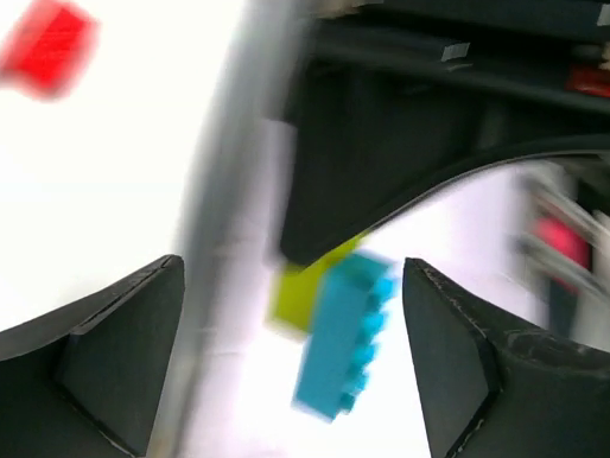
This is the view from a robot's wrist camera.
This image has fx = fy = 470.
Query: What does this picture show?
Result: A blurry close-up from a gripper shows a blue toy brick with studs between two dark fingers, with a yellow-green block behind it and red objects farther away.
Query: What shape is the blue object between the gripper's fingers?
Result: Rectangular, with round studs along one side
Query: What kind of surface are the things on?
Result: A bright white surface
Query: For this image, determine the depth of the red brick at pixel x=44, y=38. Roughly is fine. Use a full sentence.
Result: The image puts the red brick at pixel x=44, y=38 at a depth of 279 mm.
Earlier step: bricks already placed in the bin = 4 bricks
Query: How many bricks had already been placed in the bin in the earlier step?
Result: 4 bricks had already been placed in the bin.
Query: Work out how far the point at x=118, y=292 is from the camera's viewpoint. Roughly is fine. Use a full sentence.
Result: The depth at the point at x=118, y=292 is 110 mm.
